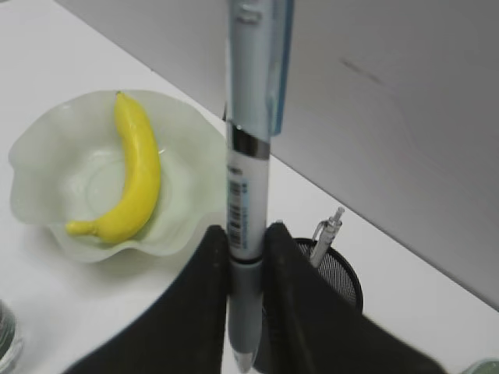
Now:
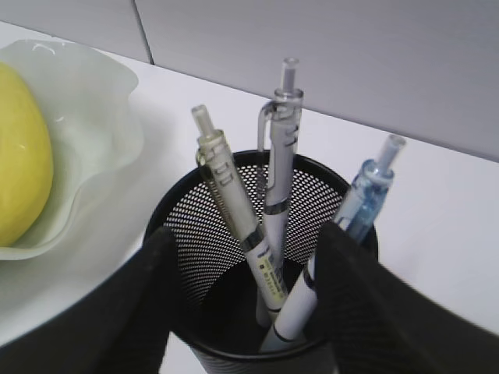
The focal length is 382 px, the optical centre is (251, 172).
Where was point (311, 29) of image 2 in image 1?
[341, 152]
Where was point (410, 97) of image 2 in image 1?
[386, 209]
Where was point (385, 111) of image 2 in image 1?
[369, 210]
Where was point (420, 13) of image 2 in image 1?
[405, 172]
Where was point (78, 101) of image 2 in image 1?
[177, 141]
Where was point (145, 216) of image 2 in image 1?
hidden
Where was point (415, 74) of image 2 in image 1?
[393, 199]
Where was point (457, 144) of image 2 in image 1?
[405, 244]
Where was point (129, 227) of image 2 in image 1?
hidden
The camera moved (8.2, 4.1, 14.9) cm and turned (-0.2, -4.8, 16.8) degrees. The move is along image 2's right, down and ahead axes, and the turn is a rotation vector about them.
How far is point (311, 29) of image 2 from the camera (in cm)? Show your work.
Same point in image 1: (341, 152)
Lens distortion: small
With the camera's turn undone = (341, 152) rotated by (0.2, 4.8, -16.8) degrees = (365, 120)
Shift in y = 120 - 29 = 91 px
Pixels from centre = 120 - 172 = -52 px
Depth = (focal length * move down - pixels from centre * move ahead) / shift = (382 * 4.1 - (-52) * 14.9) / 91 = (1566.2 - (-774.8)) / 91 = 2341 / 91 = 25.7 cm
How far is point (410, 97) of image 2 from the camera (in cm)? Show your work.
Same point in image 1: (386, 209)
Lens distortion: small
With the camera's turn undone = (386, 209) rotated by (0.2, 4.8, -16.8) degrees = (428, 162)
Shift in y = 162 - 97 = 65 px
Pixels from centre = 162 - 172 = -10 px
Depth = (focal length * move down - pixels from centre * move ahead) / shift = (382 * 4.1 - (-10) * 14.9) / 65 = (1566.2 - (-149)) / 65 = 1715.2 / 65 = 26.4 cm
